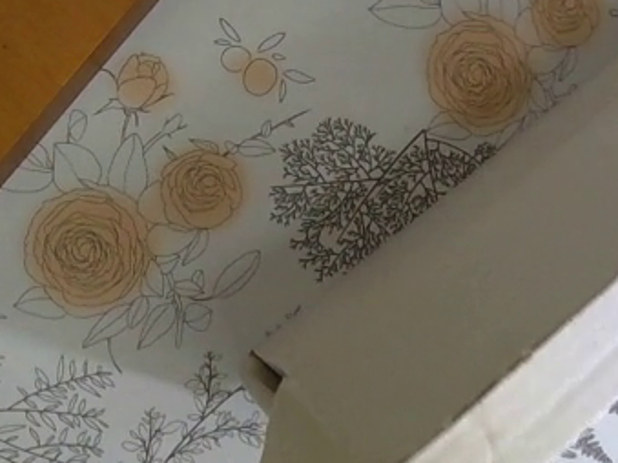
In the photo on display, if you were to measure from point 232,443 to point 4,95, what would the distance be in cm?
13.0

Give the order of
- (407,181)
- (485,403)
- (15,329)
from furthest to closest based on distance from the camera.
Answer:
(407,181) > (15,329) > (485,403)

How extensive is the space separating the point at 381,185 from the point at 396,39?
5.1 cm

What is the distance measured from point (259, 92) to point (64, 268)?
0.087 m

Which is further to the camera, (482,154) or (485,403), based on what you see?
(482,154)

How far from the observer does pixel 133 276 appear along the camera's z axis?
0.753 ft

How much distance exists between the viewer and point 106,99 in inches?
9.13

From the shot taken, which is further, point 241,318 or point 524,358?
point 241,318

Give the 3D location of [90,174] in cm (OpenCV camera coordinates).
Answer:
(-7.1, -1.8, 22.9)

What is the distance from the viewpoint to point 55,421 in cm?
22.2

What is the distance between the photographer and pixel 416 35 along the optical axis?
0.252 metres

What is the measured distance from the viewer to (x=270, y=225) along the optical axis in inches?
9.39

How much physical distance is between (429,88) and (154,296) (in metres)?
0.119

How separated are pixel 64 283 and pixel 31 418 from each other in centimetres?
4.4

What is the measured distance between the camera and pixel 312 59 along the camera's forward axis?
245 mm

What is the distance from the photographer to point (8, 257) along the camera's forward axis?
223 millimetres

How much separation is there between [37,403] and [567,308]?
169mm

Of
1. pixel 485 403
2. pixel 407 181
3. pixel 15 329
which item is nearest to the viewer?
pixel 485 403

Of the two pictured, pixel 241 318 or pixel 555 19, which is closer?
pixel 241 318

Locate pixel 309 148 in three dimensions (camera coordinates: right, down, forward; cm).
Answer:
(0.0, -2.8, 24.3)

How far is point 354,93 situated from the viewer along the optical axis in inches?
9.70

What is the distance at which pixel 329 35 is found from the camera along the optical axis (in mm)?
246

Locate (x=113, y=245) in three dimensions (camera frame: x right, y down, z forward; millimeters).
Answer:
(-63, 5, 229)
